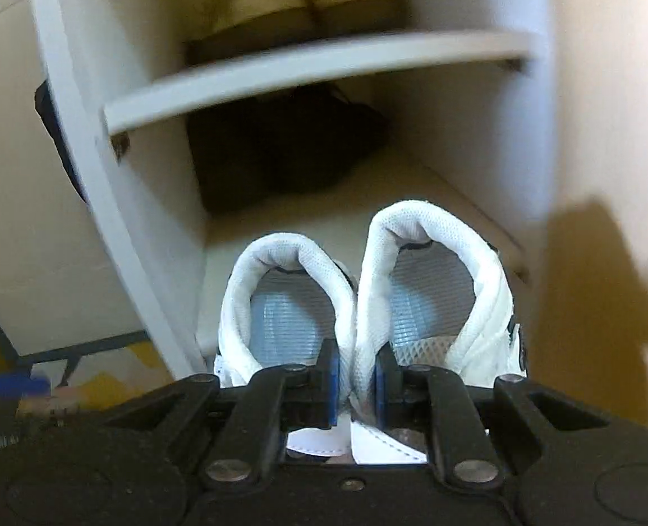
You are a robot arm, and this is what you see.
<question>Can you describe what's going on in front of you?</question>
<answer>My black gripper is holding a pair of white shoes with grey insoles in front of an open white cabinet. The cabinet has a shelf, with dark items on the level below it and more items sitting on top. A light wood-toned surface is on the right, and something with a colourful pattern is at the lower left.</answer>
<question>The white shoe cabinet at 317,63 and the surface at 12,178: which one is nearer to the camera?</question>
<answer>Of the white shoe cabinet at 317,63 and the surface at 12,178, the one in front from the camera's view is the white shoe cabinet at 317,63.</answer>
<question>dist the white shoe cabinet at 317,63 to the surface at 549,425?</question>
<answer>In the real scene, the white shoe cabinet at 317,63 and the surface at 549,425 are separated by 233mm, point to point.</answer>
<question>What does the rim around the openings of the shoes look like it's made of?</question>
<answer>It looks like soft, padded white fabric.</answer>
